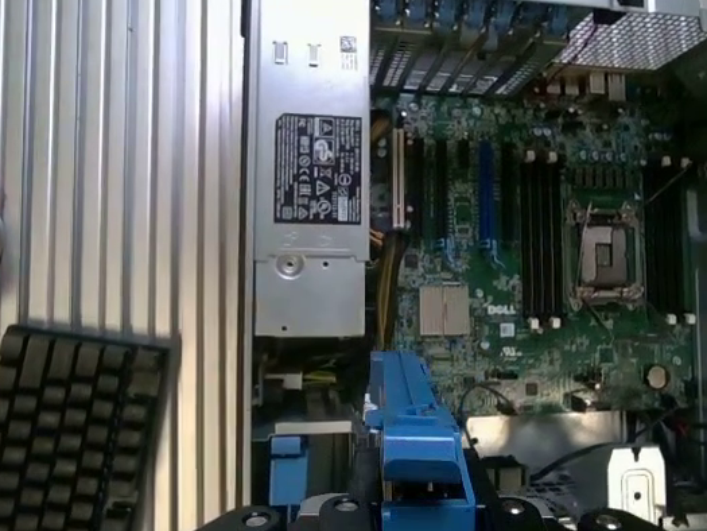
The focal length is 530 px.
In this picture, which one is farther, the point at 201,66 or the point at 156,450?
the point at 201,66

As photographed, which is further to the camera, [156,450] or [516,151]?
[516,151]

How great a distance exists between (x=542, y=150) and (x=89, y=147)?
39.8 cm

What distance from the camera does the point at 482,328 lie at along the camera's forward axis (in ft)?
1.526

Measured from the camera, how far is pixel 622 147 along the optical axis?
0.488m

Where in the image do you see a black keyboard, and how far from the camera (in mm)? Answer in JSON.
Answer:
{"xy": [59, 448], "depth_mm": 410}

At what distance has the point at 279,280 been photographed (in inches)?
11.96

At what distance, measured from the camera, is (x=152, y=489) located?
0.437 m

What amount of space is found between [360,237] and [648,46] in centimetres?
28.2

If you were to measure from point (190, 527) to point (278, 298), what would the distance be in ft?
0.839

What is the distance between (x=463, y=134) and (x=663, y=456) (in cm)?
30.9

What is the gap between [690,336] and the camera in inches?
19.23

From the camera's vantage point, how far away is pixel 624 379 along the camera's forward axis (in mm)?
478

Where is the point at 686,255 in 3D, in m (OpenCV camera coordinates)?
(0.317, -0.010, 0.489)

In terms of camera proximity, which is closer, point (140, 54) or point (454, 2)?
point (454, 2)

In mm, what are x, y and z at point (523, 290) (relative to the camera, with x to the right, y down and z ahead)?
(152, 22, 469)

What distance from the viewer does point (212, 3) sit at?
1.562ft

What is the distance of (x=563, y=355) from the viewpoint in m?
0.473
